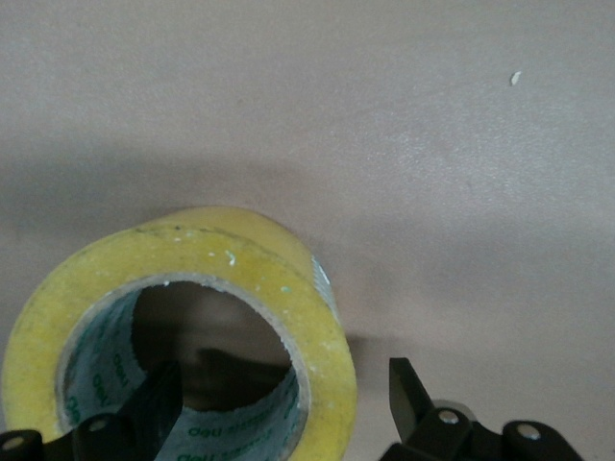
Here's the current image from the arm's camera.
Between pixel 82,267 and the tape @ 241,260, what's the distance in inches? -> 1.8
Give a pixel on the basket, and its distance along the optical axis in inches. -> no basket in view
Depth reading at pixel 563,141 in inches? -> 5.6
